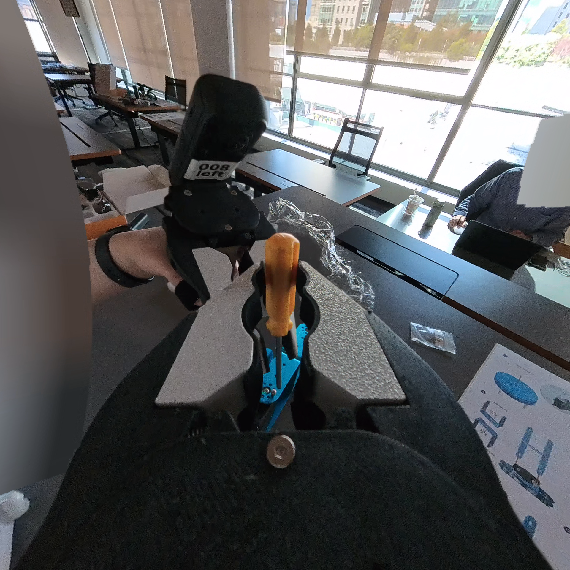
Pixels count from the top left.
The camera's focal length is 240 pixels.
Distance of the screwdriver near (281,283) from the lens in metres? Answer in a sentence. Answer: The screwdriver near (281,283) sits about 0.129 m away.
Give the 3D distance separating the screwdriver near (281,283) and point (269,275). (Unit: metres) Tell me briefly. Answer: Best guess: 0.008 m.
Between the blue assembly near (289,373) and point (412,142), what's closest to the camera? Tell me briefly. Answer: Going with the blue assembly near (289,373).
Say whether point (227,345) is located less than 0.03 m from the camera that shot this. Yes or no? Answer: no
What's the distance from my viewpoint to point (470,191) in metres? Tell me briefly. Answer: 1.867 m or so.
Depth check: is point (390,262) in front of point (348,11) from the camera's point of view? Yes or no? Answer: yes
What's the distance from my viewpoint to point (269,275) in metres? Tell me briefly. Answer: Looks like 0.129 m.
